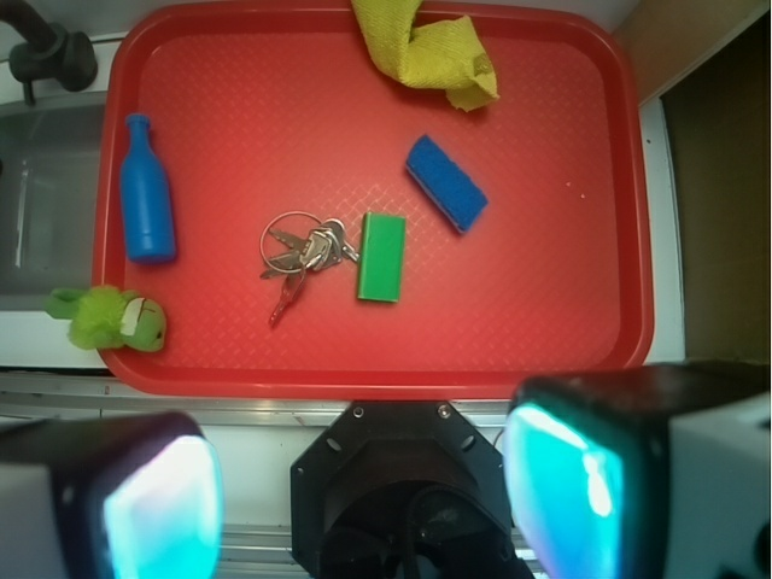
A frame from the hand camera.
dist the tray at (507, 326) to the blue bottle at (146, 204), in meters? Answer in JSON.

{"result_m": 0.285}

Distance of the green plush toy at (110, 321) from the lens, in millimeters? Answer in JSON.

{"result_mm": 263}

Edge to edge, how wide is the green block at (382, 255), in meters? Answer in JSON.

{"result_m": 0.033}

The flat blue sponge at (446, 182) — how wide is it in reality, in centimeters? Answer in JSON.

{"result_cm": 3.2}

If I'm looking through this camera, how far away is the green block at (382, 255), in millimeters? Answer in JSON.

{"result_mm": 296}

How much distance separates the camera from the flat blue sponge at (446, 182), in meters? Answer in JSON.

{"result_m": 0.297}

